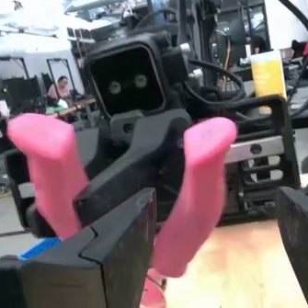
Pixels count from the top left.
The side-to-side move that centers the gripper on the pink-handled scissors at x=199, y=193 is 0.6 centimetres to the left.
